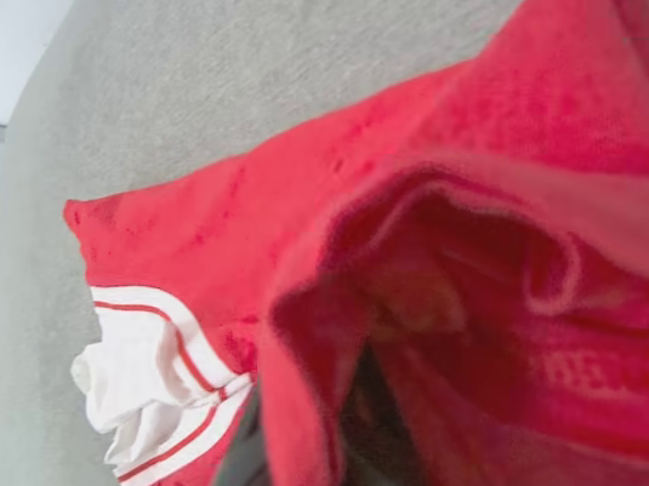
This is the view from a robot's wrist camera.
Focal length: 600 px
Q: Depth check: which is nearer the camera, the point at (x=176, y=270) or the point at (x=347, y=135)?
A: the point at (x=347, y=135)
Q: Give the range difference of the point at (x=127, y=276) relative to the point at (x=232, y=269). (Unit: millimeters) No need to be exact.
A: 62 mm
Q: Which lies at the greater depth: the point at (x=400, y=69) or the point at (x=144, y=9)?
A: the point at (x=144, y=9)
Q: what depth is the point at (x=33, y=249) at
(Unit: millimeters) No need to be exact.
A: 533 mm
